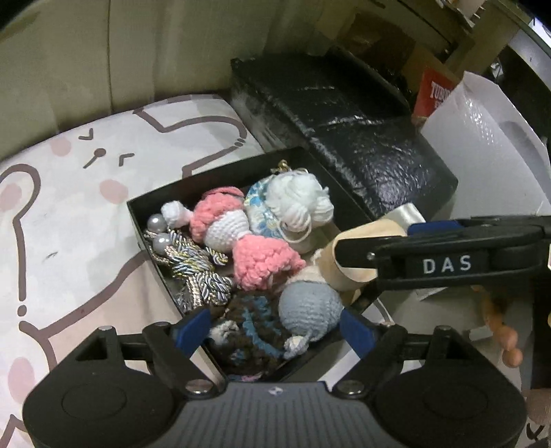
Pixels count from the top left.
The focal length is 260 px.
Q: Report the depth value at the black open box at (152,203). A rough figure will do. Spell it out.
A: twenty centimetres
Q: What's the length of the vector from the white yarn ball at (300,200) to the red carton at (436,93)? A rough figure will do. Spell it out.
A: forty-three centimetres
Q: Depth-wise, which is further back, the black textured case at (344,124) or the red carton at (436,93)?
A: the red carton
